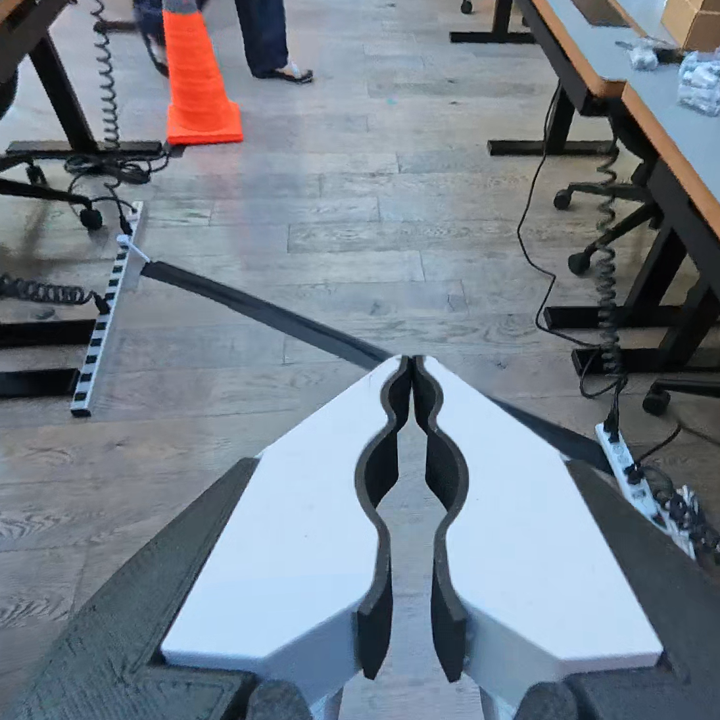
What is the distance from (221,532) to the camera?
81mm

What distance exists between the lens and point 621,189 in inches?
71.22

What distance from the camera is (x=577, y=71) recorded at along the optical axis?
1225 mm

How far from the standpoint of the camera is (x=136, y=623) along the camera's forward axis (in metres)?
0.07

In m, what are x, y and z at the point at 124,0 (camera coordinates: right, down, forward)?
(-1.331, -2.082, 3.499)

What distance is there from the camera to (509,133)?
240.4 cm

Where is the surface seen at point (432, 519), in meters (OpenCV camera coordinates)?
(0.180, 0.374, 1.184)

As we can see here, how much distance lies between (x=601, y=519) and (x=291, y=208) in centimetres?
204.7

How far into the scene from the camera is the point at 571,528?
7.6cm

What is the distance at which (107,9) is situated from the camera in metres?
3.40

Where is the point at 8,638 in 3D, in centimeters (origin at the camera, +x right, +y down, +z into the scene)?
(-67.1, 55.1, 106.5)

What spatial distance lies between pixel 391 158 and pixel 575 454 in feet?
4.93

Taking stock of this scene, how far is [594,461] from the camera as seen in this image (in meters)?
1.25

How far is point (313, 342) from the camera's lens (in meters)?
1.58
